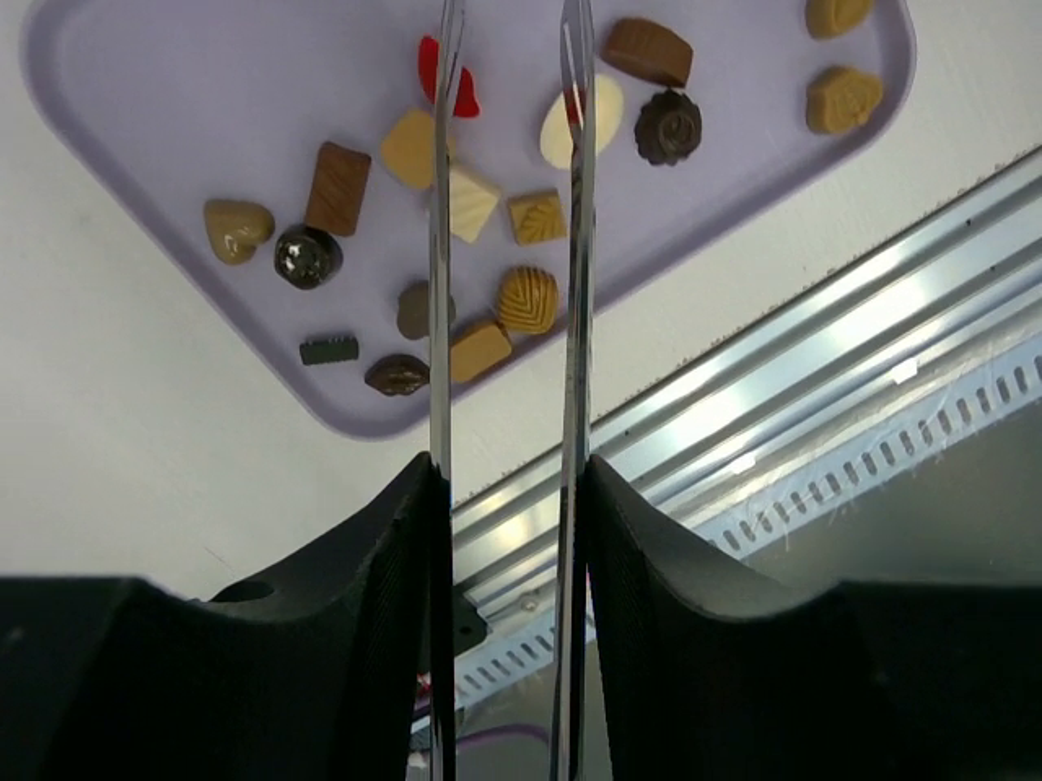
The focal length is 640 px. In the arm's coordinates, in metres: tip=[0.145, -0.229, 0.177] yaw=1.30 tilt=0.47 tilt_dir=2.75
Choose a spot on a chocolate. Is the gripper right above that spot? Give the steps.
Chocolate: at (525, 298)
Where the gripper would land: (490, 295)
Gap right in the image ≈ 0.015 m
Gap up in the image ≈ 0.002 m
Image right, in the arm's axes = (cos(yaw), sin(yaw)) = (cos(1.30), sin(1.30)) = (0.267, 0.964)
Image up, in the arm's axes = (-sin(yaw), cos(yaw)) = (-0.964, 0.267)
Move = gap right × image right + gap up × image up = 0.015 × (0.267, 0.964) + 0.002 × (-0.964, 0.267) = (0.002, 0.015) m
Goal = tip + move = (0.145, -0.229) + (0.002, 0.015) = (0.147, -0.214) m
Length of the move = √(0.002² + 0.015²) = 0.015 m
Lined up (within 0.02 m)? 0.015 < 0.02, so yes
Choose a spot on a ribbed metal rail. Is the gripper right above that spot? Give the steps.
Ribbed metal rail: at (782, 407)
Where the gripper would land: (490, 295)
Gap right in the image ≈ 0.154 m
Gap up in the image ≈ -0.064 m
Image right, in the arm's axes = (cos(yaw), sin(yaw)) = (cos(1.30), sin(1.30)) = (0.267, 0.964)
Image up, in the arm's axes = (-sin(yaw), cos(yaw)) = (-0.964, 0.267)
Move = gap right × image right + gap up × image up = 0.154 × (0.267, 0.964) + (-0.064) × (-0.964, 0.267) = (0.103, 0.131) m
Goal = tip + move = (0.145, -0.229) + (0.103, 0.131) = (0.248, -0.098) m
Length of the move = √(0.103² + 0.131²) = 0.167 m
Lined up (within 0.02 m)? 0.167 ≥ 0.02, so no
